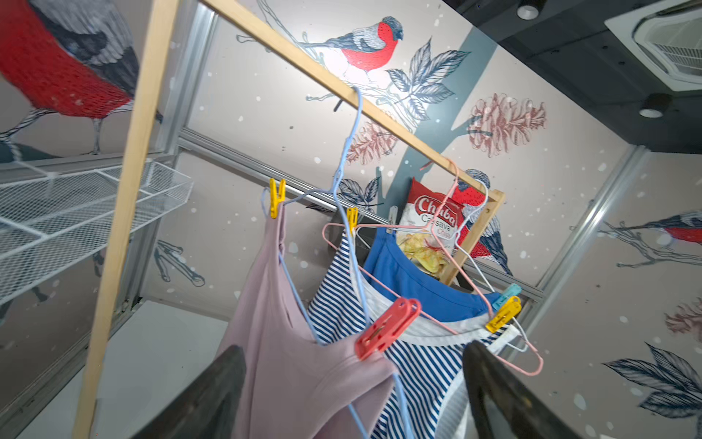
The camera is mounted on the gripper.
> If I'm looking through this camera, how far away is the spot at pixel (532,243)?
Roughly 0.832 metres
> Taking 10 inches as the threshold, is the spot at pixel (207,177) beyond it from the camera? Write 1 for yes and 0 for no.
1
